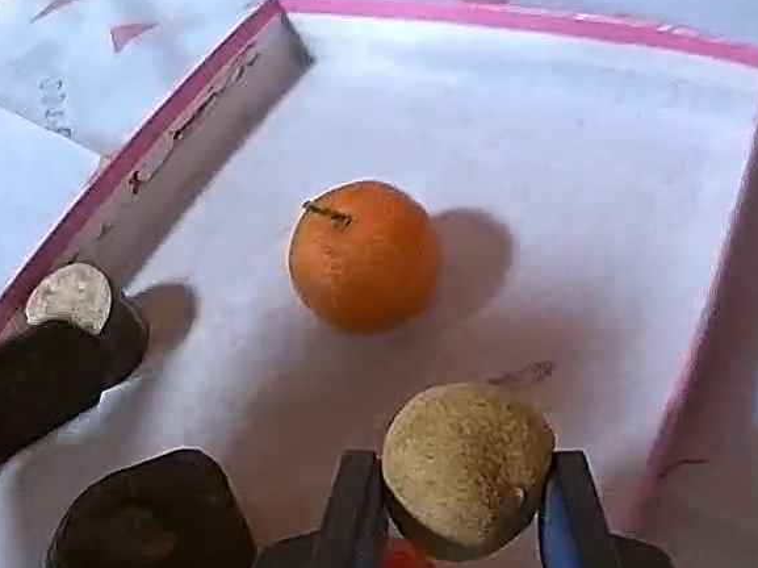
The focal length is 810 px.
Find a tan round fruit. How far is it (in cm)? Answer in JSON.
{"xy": [467, 452], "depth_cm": 11.1}
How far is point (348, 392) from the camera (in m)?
0.208
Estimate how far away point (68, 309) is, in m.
0.216
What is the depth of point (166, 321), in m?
0.237
